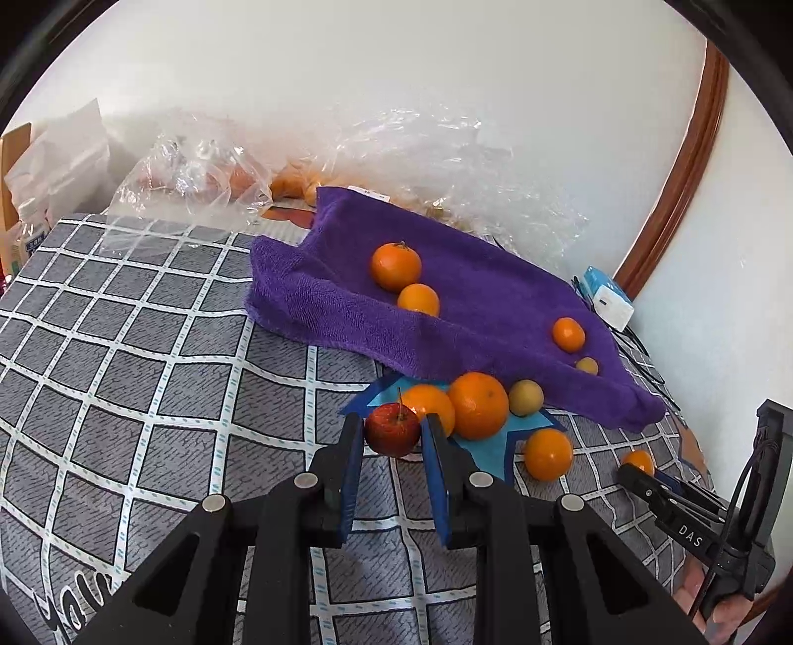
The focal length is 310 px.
> Given the checked grey cloth and the purple towel, return the one closer to the camera. Reply in plain English.
Looks like the checked grey cloth.
> Tell me how wide the small red apple is. [cm] Reply in plain English.
It measures about 2.3 centimetres.
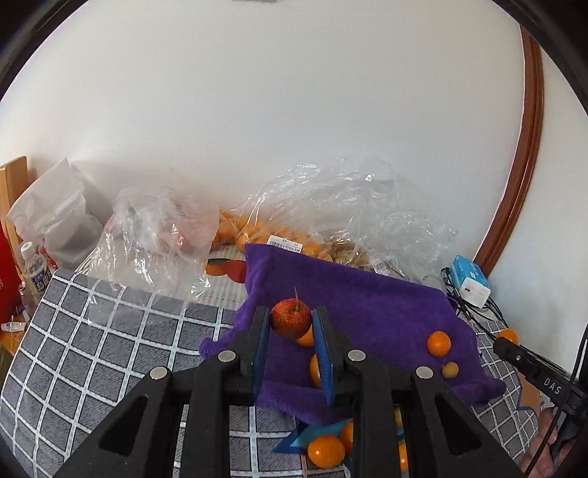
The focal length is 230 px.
> Given the purple towel and the small red apple, return the one closer to the camera. Reply in plain English.
Looks like the small red apple.
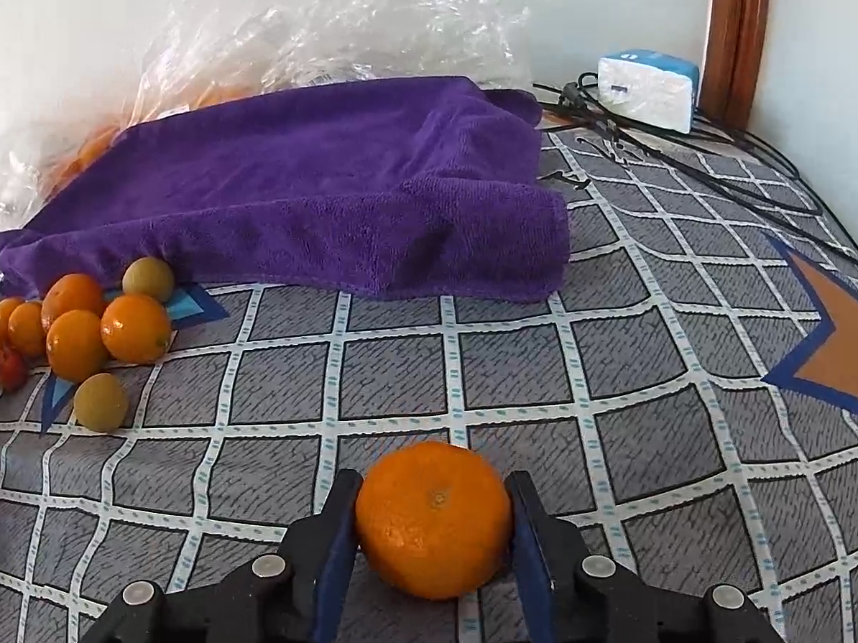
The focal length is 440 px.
> Given the white-and-blue box and the single orange, return the one closer to the camera. Reply in plain English.
Looks like the single orange.
